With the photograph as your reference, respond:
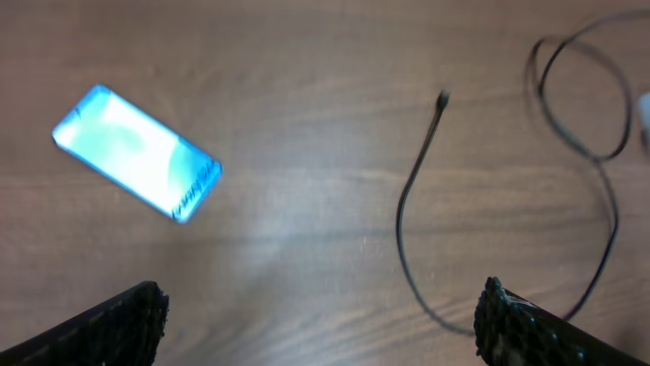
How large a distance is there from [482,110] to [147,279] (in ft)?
1.539

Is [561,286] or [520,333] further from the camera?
[561,286]

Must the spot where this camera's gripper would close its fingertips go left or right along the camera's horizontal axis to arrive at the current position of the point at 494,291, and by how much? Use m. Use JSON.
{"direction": "right", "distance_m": 0.048}

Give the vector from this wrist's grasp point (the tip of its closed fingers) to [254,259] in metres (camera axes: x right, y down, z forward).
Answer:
(-0.077, 0.050, 0.266)

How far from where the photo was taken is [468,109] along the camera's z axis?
1.504 ft

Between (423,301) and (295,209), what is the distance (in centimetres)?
19.1

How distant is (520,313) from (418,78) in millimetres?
415

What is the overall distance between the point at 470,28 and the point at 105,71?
19.04 inches

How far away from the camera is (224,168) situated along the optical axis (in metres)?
0.369

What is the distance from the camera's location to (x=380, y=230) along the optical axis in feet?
1.313

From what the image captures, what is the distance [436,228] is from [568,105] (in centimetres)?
30.5

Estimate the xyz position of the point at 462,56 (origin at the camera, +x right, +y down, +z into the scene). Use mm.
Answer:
(196, -183, 471)

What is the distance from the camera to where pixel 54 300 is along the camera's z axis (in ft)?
1.030

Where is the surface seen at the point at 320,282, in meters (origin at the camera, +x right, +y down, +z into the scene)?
(-0.006, 0.111, 0.374)

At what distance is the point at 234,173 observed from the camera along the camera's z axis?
0.371 metres

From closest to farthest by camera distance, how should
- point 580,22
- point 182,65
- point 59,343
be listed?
point 59,343 → point 182,65 → point 580,22

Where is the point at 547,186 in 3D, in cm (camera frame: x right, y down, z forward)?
(31.8, 0.4, 46.9)

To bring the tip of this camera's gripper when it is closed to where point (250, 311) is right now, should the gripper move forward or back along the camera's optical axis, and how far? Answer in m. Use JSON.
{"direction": "forward", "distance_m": 0.257}

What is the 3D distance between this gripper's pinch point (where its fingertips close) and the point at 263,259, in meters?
0.281

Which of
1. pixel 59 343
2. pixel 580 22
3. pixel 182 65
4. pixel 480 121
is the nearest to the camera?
pixel 59 343

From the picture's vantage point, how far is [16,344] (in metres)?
0.303

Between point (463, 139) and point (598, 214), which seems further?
point (598, 214)

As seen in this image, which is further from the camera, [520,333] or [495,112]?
[495,112]

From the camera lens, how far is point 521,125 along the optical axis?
0.476 m

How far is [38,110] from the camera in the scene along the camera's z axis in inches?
13.22

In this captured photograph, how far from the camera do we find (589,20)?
54.4cm

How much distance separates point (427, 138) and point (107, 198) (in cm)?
37.9
